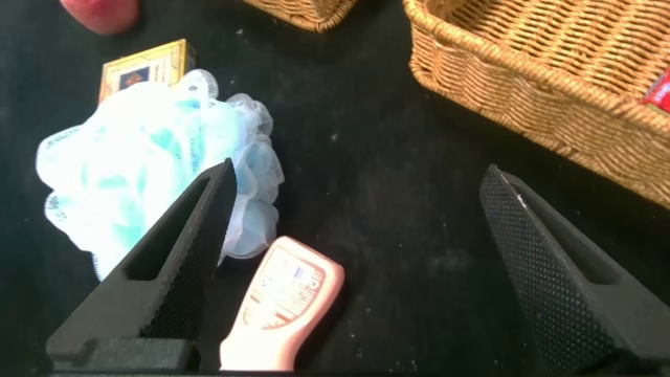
Q1. What's the range from the camera to point (586, 230)? Reply in plain English.
A1. Point (586, 230) lies at roughly 20.3 centimeters from the camera.

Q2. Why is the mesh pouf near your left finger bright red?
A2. It isn't red; it's pale blue and white.

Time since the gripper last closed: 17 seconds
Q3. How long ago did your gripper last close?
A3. My gripper last closed 17 seconds ago.

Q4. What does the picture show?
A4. Between and around my gripper's two dark fingers, a dark surface holds a mesh bath pouf, a pink bottle, a small yellow box, a reddish round object and wicker baskets.

Q5. Work out whether point (113, 205) or the pink bottle near (283, 304) is the more distant one. Reply in plain English.
A5. Of point (113, 205) and the pink bottle near (283, 304), the camera is farther from the pink bottle near (283, 304).

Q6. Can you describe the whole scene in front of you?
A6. My two dark gripper fingers reach in over a black, slightly speckled surface. On the left are a pale blue and white mesh pouf, a pink bottle with a label, a small yellow box and part of a round reddish object. Tan wicker baskets sit along the top and at the upper right, one with a bit of something red in it.

